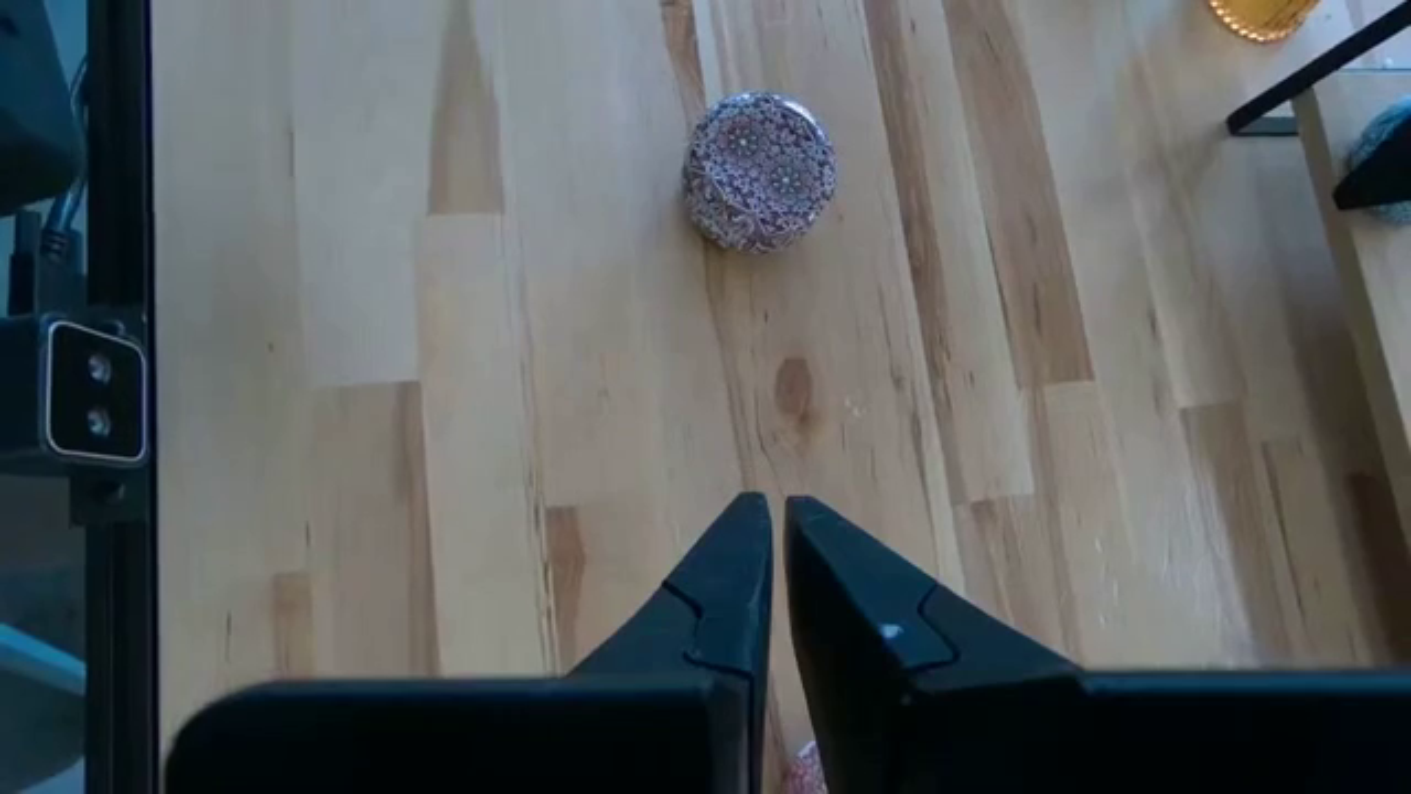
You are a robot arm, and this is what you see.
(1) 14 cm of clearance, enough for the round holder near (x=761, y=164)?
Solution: Yes
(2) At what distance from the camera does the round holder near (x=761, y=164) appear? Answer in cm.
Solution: 29.0
